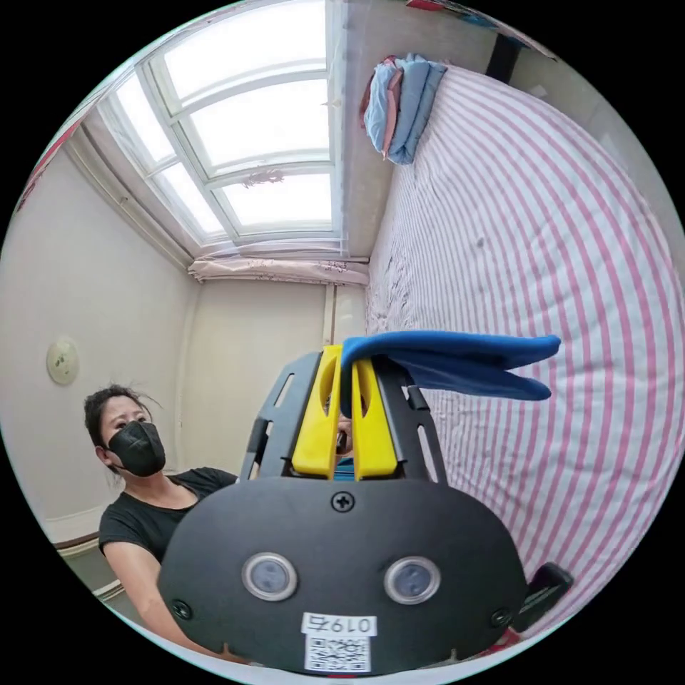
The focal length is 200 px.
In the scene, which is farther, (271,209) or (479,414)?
(271,209)

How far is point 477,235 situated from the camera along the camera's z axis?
0.486 m

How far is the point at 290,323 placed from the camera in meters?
3.314

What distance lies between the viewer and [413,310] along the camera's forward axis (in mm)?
1127

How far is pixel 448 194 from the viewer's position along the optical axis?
0.611 m

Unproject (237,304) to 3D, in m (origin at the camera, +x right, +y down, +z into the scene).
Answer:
(-1.955, -0.839, 3.456)

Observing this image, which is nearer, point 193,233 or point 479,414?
point 479,414

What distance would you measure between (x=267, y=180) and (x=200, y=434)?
13.938 ft

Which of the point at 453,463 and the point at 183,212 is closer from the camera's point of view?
the point at 453,463

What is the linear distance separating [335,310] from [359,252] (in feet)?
3.321

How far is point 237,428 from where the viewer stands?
2937mm

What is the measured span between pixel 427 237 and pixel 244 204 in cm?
305.0

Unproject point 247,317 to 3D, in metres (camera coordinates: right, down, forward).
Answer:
(-1.689, -0.570, 3.381)

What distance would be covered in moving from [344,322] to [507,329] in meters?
2.889

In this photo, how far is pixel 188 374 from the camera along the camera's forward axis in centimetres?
314.4

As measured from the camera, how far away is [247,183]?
2065mm

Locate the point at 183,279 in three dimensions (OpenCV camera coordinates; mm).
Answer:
(-3181, -1397, 3165)

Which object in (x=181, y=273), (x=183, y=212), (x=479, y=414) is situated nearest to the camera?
(x=479, y=414)

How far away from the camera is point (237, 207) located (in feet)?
8.219

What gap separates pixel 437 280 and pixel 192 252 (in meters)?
4.313

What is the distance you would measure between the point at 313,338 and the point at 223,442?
2406mm

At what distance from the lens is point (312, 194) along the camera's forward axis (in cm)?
237.7

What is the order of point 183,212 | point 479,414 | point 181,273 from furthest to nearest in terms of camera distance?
1. point 181,273
2. point 183,212
3. point 479,414
